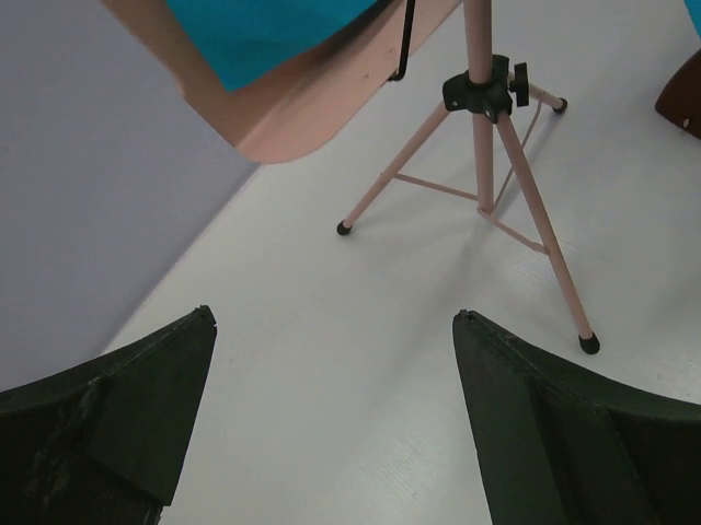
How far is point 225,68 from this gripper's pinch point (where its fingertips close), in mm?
103

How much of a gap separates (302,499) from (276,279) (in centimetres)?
30.7

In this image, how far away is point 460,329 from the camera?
0.142m

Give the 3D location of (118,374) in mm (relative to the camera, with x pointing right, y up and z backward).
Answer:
(-49, -22, -89)

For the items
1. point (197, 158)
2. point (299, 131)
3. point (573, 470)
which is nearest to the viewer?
point (573, 470)

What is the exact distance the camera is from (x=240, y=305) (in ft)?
2.182

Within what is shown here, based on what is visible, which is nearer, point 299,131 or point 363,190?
point 299,131

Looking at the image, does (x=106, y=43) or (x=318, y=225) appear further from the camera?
(x=318, y=225)

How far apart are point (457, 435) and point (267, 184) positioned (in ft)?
1.620

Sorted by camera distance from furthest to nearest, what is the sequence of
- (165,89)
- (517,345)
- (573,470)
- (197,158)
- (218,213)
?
(218,213) → (197,158) → (165,89) → (517,345) → (573,470)

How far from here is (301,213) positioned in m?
0.693

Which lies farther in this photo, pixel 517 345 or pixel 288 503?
pixel 288 503

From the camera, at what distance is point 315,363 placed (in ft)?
1.951

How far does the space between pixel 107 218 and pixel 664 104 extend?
77.9 centimetres

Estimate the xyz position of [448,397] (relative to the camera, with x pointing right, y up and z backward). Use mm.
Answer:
(117, -160, -528)

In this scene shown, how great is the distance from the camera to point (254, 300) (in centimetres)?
66.1

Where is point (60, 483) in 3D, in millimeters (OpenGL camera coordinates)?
(-49, -36, -70)

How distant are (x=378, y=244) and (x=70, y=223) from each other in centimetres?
42.2

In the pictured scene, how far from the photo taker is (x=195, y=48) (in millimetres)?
150

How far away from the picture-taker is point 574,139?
1.973ft

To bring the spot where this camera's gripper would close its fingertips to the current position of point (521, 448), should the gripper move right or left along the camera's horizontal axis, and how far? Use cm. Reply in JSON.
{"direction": "right", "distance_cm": 4.3}

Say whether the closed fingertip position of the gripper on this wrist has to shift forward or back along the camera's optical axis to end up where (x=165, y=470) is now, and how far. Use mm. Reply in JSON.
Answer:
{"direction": "back", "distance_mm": 39}

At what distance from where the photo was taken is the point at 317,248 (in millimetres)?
661

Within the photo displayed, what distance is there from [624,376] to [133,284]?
71.0 cm

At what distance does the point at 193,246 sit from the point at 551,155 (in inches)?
22.99

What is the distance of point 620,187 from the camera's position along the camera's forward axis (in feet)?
1.832

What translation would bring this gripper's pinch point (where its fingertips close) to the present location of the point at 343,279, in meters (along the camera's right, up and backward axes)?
(-0.008, 0.002, -0.479)
